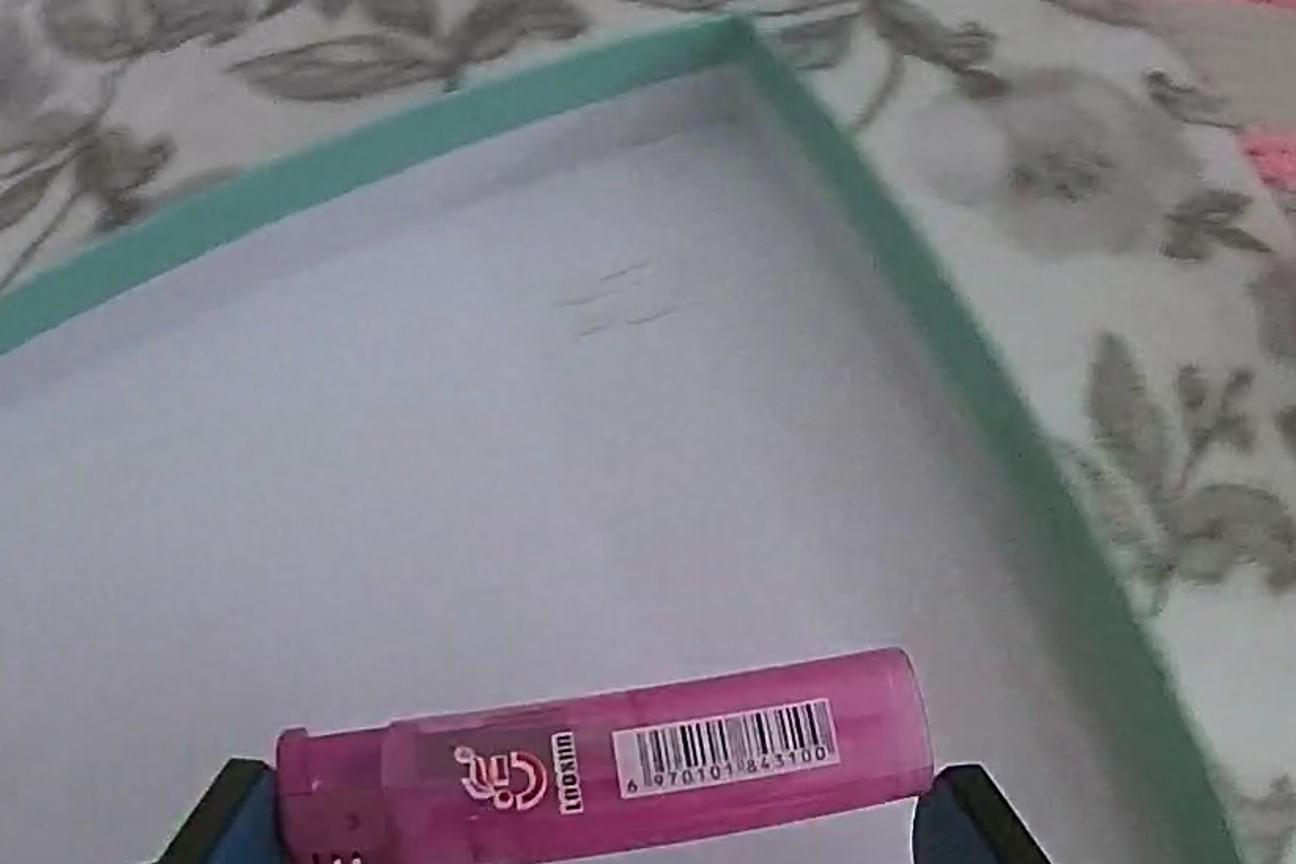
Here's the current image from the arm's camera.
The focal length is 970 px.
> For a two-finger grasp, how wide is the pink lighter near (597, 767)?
1.9 centimetres.
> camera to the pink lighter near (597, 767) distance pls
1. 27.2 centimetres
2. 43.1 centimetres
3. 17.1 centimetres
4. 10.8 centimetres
4
